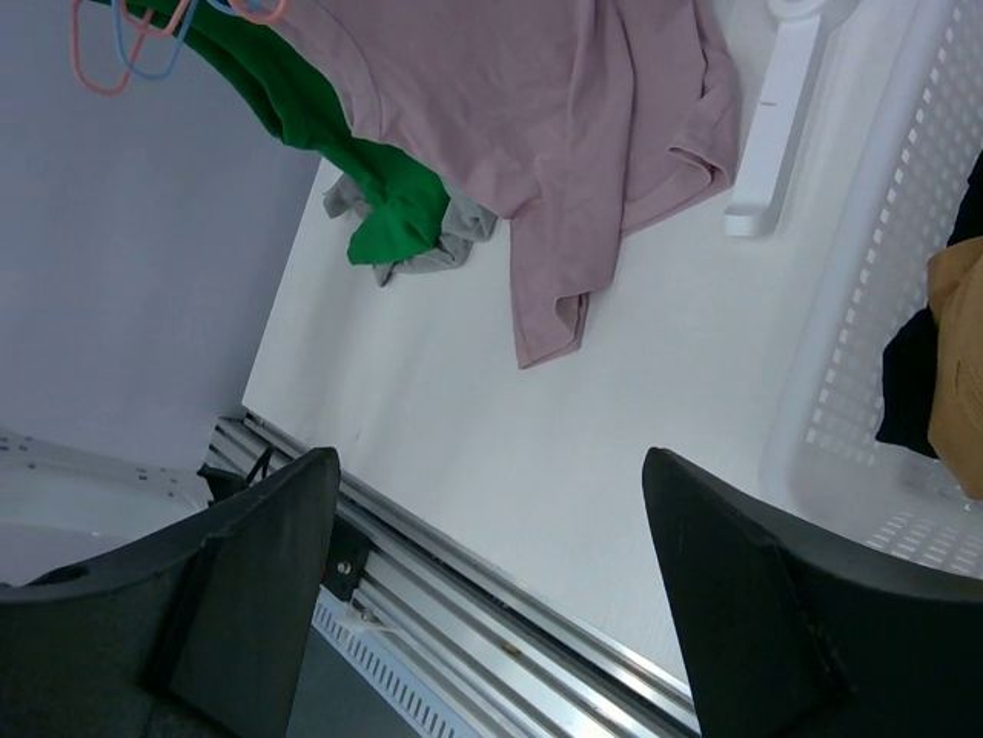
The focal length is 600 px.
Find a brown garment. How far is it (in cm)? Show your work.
Location: (954, 268)
Edge pixels: (955, 245), (955, 475)
Size in the image = 475 - 245 = 230 px
Real size: about 11.8 cm
Distance from the camera = focal length * real size / size in the image = 600 * 11.8 / 230 = 30.8 cm
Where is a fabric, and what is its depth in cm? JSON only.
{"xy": [581, 116], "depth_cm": 51.4}
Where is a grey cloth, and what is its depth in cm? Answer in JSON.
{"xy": [469, 223], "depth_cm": 59.9}
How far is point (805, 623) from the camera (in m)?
0.071
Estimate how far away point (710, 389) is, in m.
0.427
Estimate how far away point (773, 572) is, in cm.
7.9
